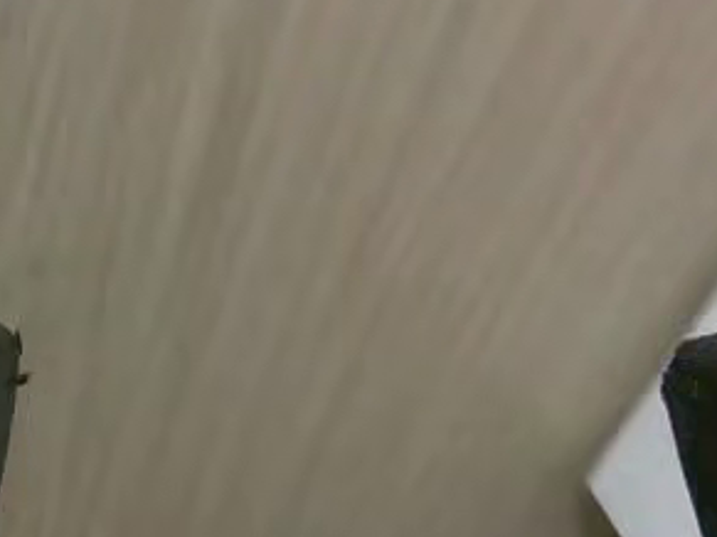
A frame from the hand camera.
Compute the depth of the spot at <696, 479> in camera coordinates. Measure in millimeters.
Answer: 99 millimeters
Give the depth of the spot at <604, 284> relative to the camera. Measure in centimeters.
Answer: 26.8 centimeters
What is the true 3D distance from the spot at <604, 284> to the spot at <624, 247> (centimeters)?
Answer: 1.2 centimeters
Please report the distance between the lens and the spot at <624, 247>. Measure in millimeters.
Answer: 261 millimeters
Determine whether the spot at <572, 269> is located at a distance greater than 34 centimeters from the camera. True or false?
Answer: false
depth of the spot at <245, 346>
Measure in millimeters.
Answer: 245 millimeters
